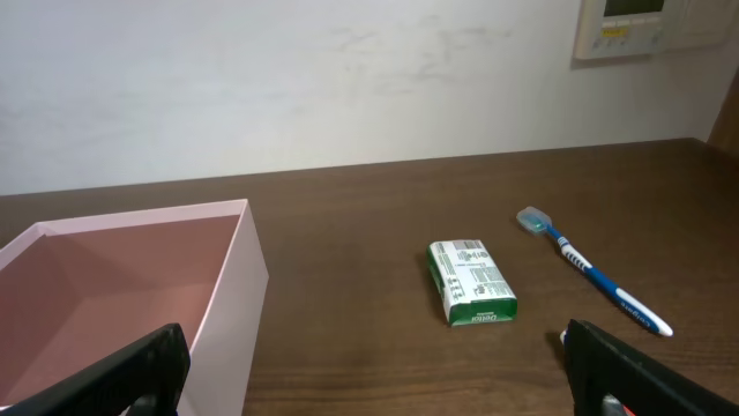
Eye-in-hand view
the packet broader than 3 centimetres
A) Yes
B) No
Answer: A
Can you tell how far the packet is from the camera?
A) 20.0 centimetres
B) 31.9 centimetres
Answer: B
